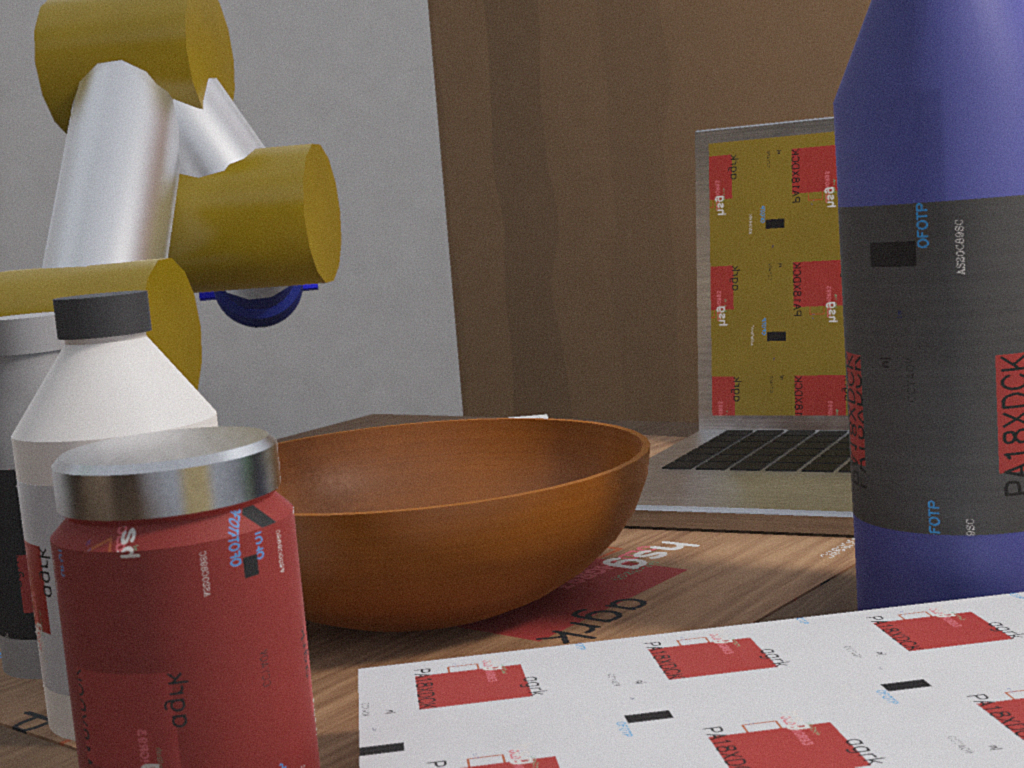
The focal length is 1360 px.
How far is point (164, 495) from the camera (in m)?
0.322
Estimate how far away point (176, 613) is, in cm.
32.4
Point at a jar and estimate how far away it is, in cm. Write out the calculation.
Location: (182, 603)
Edge pixels: (60, 617), (301, 592)
Apparent size = sqrt((301 - 60)^2 + (617 - 592)^2) = 242 px
True size: about 5.9 cm
Distance from the camera = focal length * true size / apparent size = 1360 * 5.9 / 242 = 33.2 cm
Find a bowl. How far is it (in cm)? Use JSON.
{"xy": [456, 541], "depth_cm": 46.6}
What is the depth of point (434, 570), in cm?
47.1
